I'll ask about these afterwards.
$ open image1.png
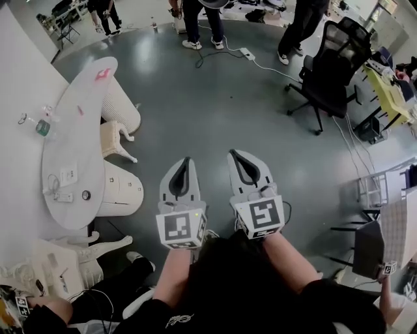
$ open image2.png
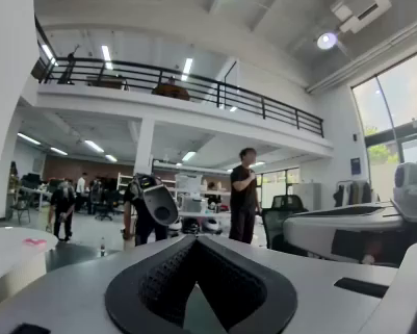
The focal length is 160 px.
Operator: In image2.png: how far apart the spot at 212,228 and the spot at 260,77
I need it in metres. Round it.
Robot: 4.3
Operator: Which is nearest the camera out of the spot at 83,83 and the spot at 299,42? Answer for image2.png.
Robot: spot at 83,83
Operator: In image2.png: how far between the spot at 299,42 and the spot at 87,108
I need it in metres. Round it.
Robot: 5.9
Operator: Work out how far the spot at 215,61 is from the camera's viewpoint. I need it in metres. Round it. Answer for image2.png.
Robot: 4.5
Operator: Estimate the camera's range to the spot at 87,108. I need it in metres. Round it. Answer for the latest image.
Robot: 2.2
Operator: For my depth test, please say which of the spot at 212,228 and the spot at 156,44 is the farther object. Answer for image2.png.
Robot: spot at 156,44
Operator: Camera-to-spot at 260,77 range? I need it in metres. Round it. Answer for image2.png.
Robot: 4.2
